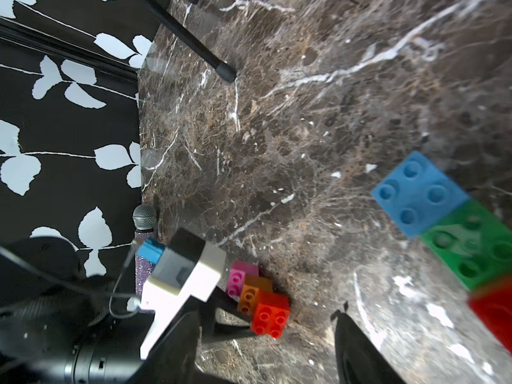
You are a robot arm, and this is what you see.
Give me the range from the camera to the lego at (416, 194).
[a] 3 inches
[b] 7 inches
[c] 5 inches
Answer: c
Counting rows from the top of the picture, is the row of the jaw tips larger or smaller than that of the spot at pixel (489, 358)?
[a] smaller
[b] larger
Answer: a
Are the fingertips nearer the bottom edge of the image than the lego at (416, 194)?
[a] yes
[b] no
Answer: a
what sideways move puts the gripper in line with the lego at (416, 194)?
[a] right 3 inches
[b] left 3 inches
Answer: a
